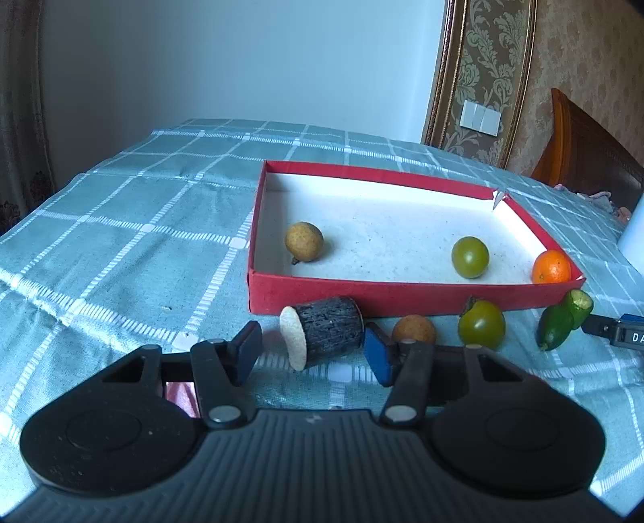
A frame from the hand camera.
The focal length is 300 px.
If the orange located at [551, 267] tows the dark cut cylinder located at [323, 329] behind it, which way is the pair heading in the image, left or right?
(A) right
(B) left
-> A
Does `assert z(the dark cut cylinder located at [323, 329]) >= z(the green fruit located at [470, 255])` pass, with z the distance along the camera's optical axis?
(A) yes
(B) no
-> B
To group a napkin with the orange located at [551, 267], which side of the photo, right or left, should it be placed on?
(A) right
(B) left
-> A
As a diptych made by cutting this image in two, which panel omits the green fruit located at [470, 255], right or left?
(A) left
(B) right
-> A
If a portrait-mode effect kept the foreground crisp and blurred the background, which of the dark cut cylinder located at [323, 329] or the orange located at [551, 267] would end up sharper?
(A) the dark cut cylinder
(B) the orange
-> A
